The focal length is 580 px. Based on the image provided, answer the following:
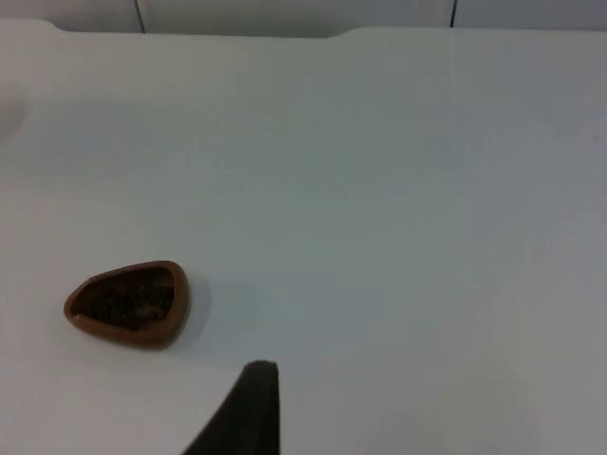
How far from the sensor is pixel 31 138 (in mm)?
615

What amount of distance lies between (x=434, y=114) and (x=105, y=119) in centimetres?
35.3

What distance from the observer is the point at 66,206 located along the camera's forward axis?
547 millimetres

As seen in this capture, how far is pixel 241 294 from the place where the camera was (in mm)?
473

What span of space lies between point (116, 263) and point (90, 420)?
0.14 metres

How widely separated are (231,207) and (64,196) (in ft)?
0.53

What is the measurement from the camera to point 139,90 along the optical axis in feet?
2.18

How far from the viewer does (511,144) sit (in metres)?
0.58

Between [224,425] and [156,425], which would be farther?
[156,425]

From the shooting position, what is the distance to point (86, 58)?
2.335 feet

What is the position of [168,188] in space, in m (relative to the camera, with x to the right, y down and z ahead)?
(-0.129, -0.054, 0.558)

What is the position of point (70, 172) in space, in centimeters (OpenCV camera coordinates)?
(-23.0, -7.2, 57.8)

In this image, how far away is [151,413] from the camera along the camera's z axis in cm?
40.9

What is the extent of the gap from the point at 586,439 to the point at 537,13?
1.725 ft

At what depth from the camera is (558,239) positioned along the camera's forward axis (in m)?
0.50

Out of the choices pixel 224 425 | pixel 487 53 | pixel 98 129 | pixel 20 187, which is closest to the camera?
pixel 224 425

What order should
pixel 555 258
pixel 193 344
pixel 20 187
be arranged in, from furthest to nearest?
pixel 20 187 > pixel 555 258 > pixel 193 344

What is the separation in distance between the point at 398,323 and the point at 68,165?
36.6 centimetres

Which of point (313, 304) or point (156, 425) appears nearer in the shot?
point (156, 425)

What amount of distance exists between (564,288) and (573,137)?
0.636 feet

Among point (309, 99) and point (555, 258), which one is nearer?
point (555, 258)

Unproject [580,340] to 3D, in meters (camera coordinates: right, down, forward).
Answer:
(0.206, 0.072, 0.432)

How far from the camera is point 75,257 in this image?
0.51 meters
